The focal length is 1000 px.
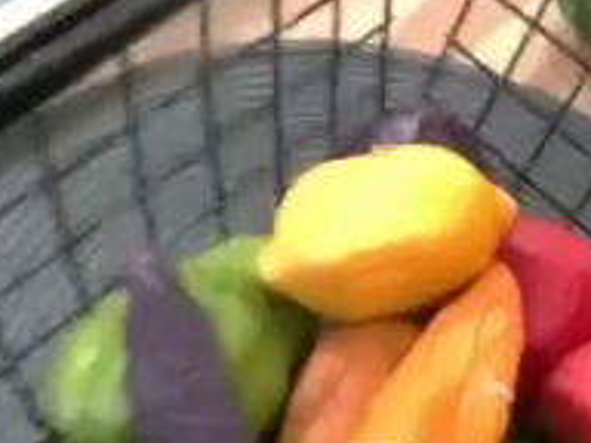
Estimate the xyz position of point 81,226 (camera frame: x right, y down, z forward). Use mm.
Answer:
(-73, 3, 378)

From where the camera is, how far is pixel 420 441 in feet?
0.82

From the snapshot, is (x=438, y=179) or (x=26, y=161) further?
(x=26, y=161)

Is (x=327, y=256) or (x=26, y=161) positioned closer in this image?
(x=327, y=256)

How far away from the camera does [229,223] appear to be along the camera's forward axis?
15.20 inches

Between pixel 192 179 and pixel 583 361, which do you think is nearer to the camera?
pixel 583 361

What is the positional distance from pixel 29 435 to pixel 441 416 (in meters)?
0.14

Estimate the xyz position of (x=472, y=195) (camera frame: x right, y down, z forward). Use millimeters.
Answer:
(54, -8, 301)

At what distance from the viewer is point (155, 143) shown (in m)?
0.40

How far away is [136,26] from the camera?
0.43m

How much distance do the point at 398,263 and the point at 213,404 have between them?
7.4 cm

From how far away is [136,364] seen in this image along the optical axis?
0.26 meters

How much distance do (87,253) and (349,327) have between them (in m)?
0.11

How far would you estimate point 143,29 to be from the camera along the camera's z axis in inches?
16.93

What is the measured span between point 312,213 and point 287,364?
0.05m

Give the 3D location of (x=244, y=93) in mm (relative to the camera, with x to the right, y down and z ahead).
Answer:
(-18, -50, 419)

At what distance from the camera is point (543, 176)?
0.42 metres

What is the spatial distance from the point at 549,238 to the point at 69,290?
0.541 feet

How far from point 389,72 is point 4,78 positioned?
149 millimetres

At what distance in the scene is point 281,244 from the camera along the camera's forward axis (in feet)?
1.01

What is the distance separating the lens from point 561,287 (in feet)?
1.02
